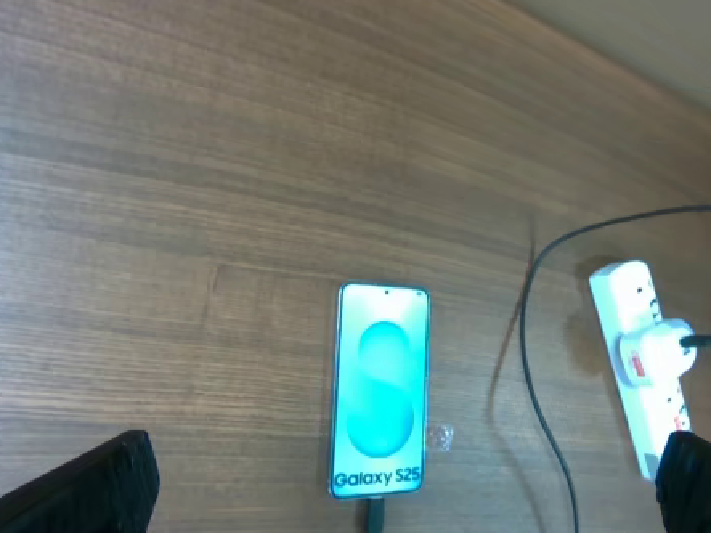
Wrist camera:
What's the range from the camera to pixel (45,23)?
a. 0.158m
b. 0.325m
b
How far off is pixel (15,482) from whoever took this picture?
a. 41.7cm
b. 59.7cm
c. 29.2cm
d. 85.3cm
c
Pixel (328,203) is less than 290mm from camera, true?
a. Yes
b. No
b
